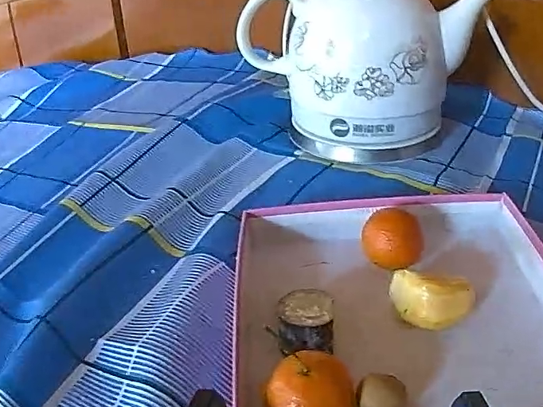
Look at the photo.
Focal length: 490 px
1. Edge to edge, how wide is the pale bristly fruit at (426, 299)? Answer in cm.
3.0 cm
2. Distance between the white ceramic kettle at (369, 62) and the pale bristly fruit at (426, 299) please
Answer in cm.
21.8 cm
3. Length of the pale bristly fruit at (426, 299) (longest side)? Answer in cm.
4.7 cm
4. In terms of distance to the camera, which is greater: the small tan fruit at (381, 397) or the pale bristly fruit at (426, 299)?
The pale bristly fruit
